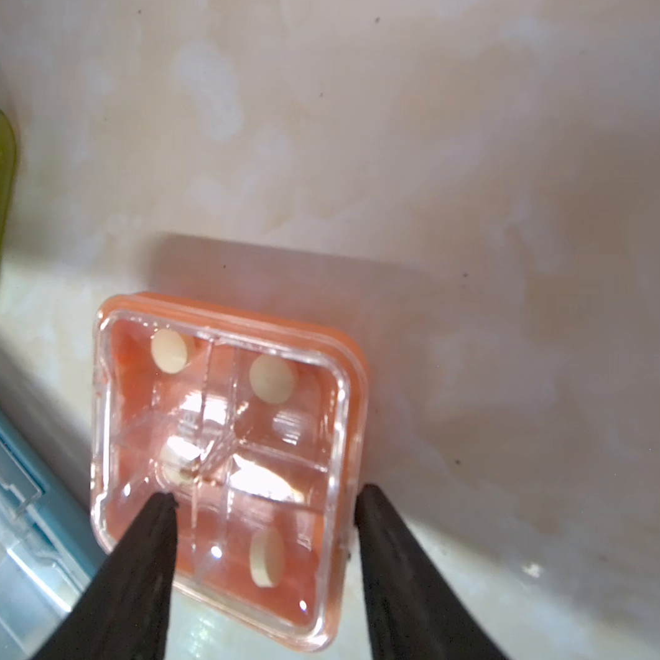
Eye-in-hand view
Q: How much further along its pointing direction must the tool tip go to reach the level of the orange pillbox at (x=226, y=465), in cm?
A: 0.8 centimetres ahead.
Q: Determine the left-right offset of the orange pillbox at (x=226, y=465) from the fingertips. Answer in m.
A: 0.011 metres left, roughly.
